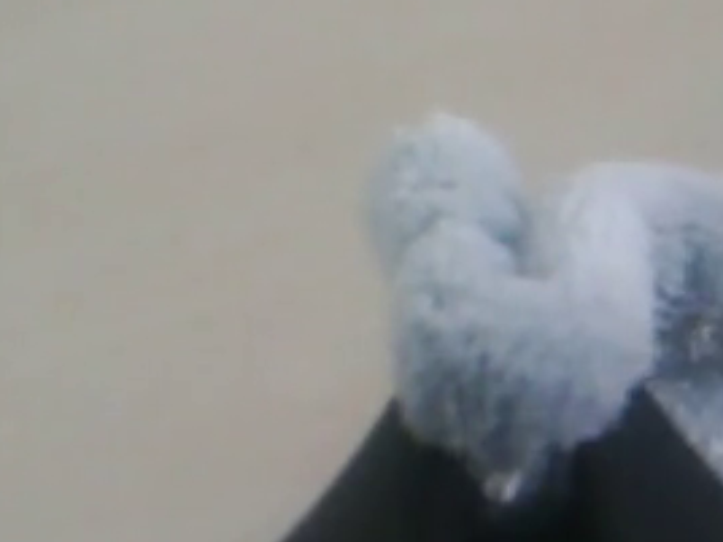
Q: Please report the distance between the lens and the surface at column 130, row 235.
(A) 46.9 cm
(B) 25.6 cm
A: (A) 46.9 cm
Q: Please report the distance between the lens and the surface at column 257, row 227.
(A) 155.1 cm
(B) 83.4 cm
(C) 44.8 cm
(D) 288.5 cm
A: (C) 44.8 cm
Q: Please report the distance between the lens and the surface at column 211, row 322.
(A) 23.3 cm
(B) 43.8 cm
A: (B) 43.8 cm
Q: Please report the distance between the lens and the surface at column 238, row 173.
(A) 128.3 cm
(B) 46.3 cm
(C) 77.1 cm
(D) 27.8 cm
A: (B) 46.3 cm
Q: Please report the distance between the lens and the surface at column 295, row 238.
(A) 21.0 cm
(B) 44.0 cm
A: (B) 44.0 cm
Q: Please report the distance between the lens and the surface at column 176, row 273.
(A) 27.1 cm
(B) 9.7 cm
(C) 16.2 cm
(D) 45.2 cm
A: (D) 45.2 cm
